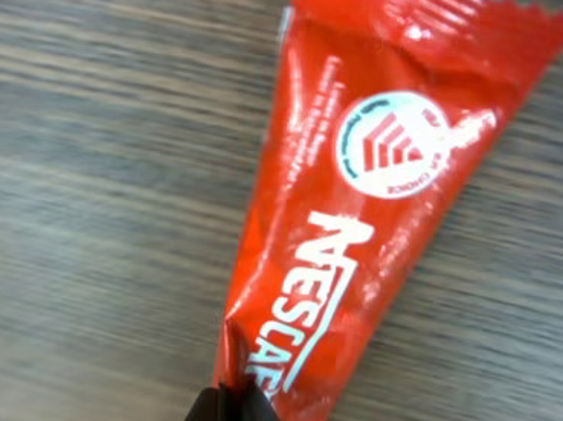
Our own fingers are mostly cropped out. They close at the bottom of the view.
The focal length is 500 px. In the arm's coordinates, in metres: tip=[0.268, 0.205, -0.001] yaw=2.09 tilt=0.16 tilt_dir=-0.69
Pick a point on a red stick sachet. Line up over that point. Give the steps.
Red stick sachet: at (415, 57)
Spot straight below the gripper: (242, 360)
Offset right in the image: about 0.024 m
Offset up in the image: about 0.064 m
Image right, in the arm's axes = (cos(yaw), sin(yaw)) = (cos(2.09), sin(2.09)) = (-0.496, 0.868)
Image up, in the arm's axes = (-sin(yaw), cos(yaw)) = (-0.868, -0.496)
Move = offset right * image right + offset up * image up = 0.024 * (-0.496, 0.868) + 0.064 * (-0.868, -0.496) = (-0.067, -0.011) m
Goal = tip + move = (0.268, 0.205) + (-0.067, -0.011) = (0.201, 0.194) m
Length of the move = sqrt((-0.067)^2 + (-0.011)^2) = 0.068 m
Lined up before moving (within 0.02 m)? 0.068 >= 0.02, so no
